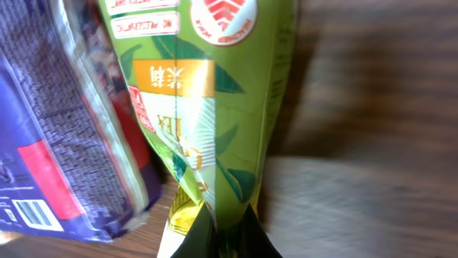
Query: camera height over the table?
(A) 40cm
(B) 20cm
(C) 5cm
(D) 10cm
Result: D
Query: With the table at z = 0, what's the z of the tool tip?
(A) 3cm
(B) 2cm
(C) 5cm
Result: A
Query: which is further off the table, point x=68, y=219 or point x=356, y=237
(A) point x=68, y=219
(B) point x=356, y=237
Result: A
